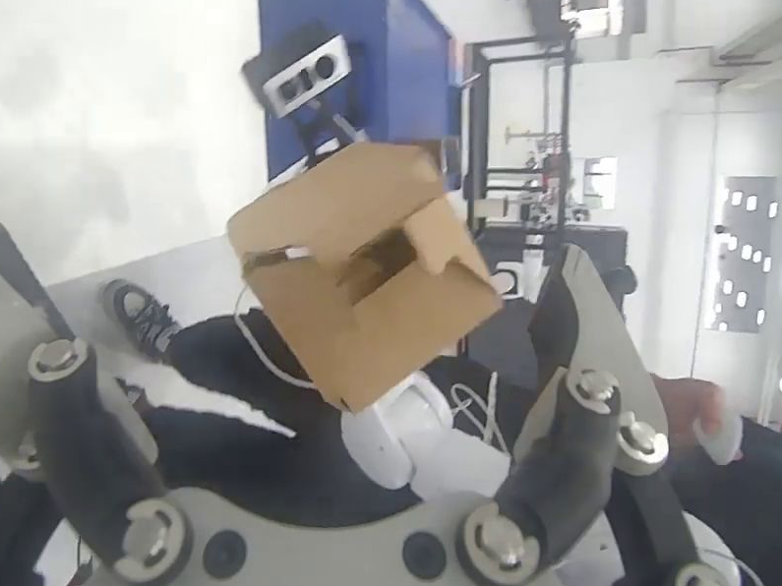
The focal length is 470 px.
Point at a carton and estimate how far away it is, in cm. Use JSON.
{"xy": [329, 245], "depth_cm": 16.1}
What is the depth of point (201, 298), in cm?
160.9
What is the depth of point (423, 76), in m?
1.012
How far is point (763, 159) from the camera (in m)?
5.744
